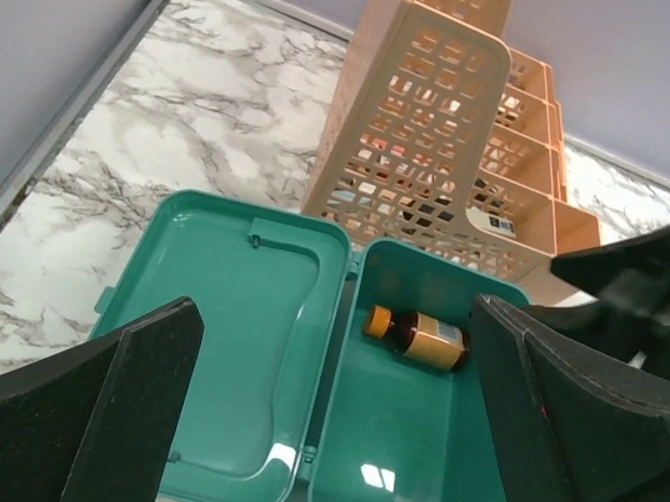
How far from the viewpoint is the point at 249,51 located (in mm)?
620

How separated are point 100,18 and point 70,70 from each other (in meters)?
0.069

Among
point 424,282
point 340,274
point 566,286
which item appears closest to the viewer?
point 340,274

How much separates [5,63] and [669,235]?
0.494 meters

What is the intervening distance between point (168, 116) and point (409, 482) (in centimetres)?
44.2

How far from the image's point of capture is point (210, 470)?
0.308 m

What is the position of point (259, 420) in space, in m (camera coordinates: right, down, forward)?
(-0.050, 0.112, 0.326)

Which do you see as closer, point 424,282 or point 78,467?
point 78,467

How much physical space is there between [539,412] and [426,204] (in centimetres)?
37.4

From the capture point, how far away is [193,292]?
376 mm

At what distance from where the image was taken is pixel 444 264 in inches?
15.86

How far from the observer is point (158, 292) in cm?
37.3

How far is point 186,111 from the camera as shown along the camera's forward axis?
54.8 cm

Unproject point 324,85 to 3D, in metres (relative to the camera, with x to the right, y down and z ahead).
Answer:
(-0.013, -0.214, 0.633)

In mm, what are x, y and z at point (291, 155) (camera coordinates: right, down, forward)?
(-49, -109, 563)

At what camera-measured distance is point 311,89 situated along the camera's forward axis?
24.51 inches

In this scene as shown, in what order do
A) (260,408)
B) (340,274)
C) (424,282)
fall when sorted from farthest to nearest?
(424,282) > (340,274) > (260,408)

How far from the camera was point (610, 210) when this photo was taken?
0.693m

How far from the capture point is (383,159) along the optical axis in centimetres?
42.9

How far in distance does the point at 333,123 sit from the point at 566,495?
444 mm

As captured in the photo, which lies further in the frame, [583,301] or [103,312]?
[583,301]

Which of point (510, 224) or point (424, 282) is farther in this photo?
point (510, 224)

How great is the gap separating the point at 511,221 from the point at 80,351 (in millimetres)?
539
